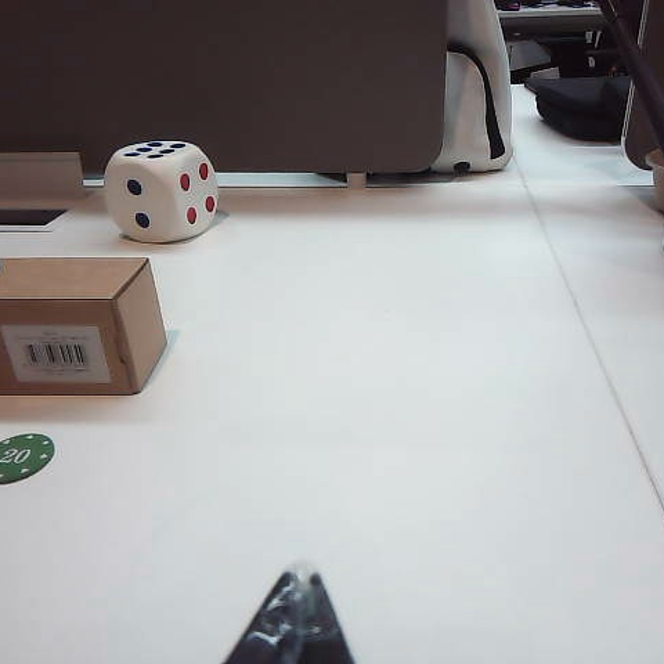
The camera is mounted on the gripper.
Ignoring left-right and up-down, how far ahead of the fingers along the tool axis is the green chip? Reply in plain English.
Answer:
19.4 cm or so.
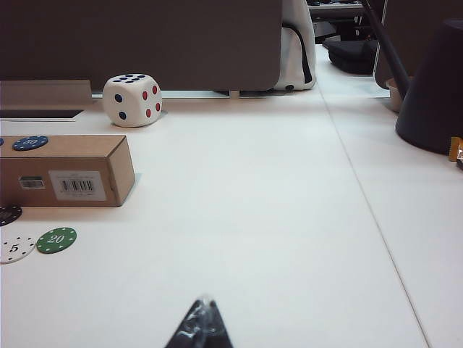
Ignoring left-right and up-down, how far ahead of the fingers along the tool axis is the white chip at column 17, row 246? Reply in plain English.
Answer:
18.4 cm or so.
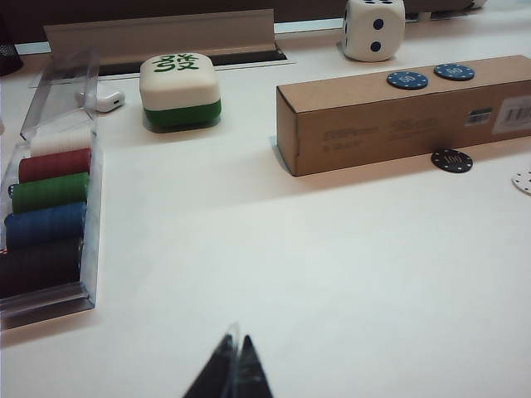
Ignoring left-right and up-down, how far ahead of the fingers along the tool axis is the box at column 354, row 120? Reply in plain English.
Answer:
27.4 cm or so.
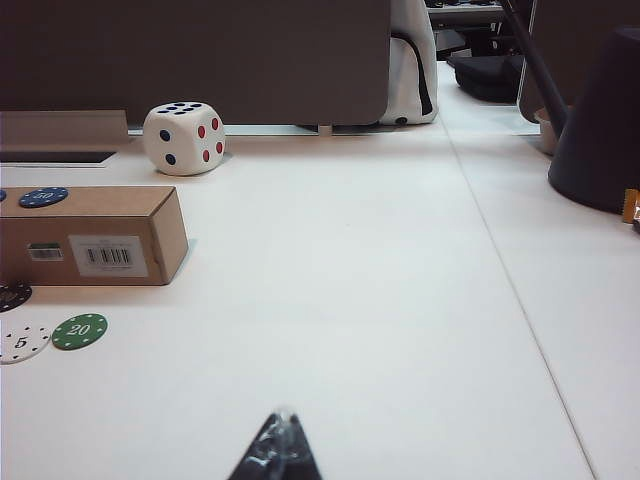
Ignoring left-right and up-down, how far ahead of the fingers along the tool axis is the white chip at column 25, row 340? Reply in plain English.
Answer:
18.2 cm or so.
